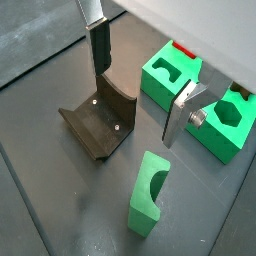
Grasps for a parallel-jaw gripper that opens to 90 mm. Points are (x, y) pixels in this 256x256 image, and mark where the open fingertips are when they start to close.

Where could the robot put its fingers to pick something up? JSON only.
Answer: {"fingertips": [[125, 191], [171, 180]]}

